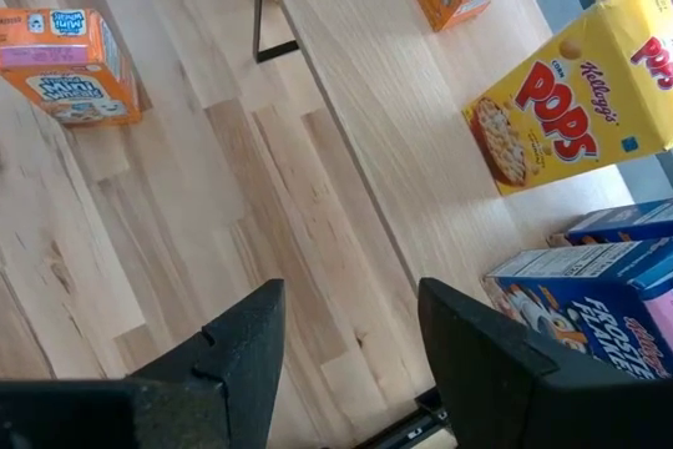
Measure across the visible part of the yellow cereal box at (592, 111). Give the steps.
True size: about 7.1 cm
Endpoints: (557, 35), (616, 161)
Size in pixels = sqrt((616 - 557)^2 + (161 - 35)^2) = 139 px
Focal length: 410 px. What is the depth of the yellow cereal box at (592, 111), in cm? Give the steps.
Depth = focal length * true size / size in pixels = 410 * 7.1 / 139 = 20.9 cm
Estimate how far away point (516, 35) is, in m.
0.318
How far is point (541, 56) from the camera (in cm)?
22.1
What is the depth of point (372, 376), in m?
0.415
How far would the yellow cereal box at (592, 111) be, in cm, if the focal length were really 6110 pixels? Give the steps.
Depth = focal length * true size / size in pixels = 6110 * 7.1 / 139 = 312.1 cm
